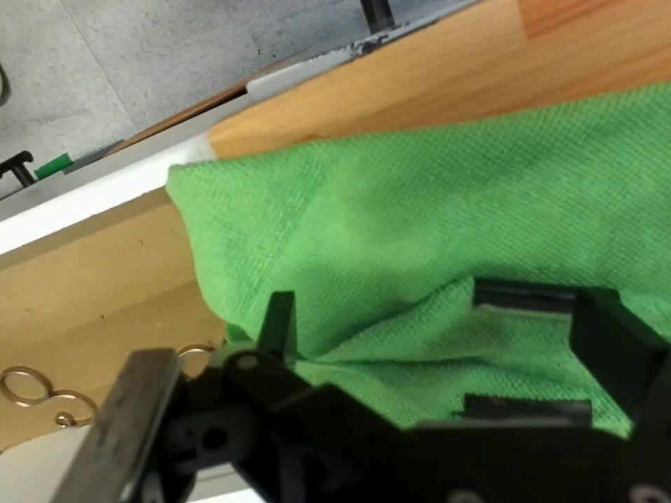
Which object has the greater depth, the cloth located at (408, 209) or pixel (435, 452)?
The more distant is the cloth located at (408, 209).

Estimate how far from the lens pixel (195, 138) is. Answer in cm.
18.7 centimeters from the camera.

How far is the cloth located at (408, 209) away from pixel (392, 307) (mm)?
Around 39 millimeters, point to point.

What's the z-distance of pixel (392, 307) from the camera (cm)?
The camera is 19.4 centimeters from pixel (392, 307).

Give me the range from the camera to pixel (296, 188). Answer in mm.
Pixel (296, 188) sits about 181 millimeters away.

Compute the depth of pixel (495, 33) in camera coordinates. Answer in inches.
It's roughly 6.1 inches from the lens.

